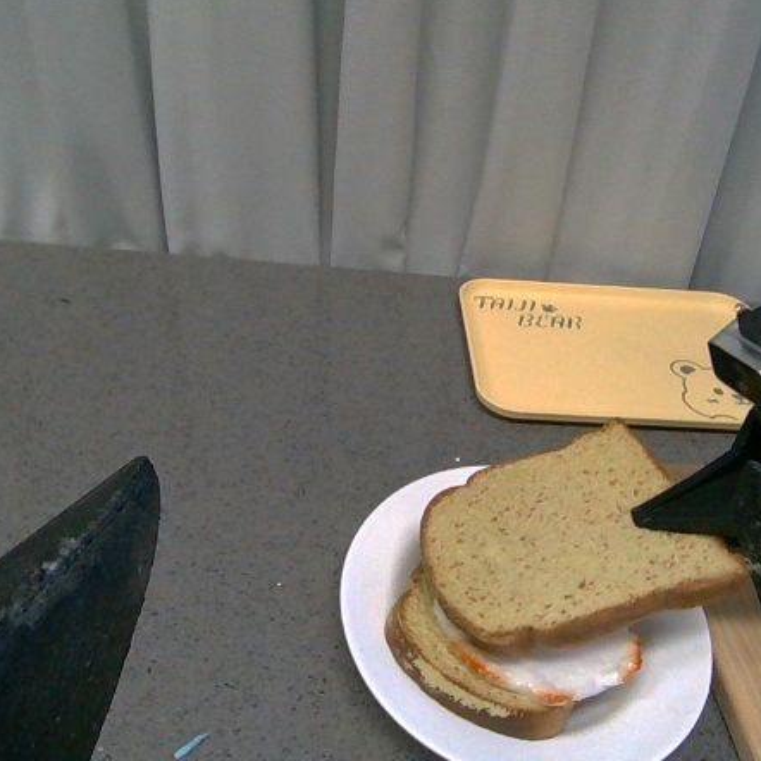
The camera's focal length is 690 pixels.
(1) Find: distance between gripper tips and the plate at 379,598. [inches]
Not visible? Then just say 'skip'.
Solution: 11.6 inches
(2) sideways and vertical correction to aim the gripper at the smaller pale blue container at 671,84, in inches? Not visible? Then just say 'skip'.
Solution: skip
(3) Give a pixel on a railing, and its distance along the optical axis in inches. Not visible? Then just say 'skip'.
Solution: skip
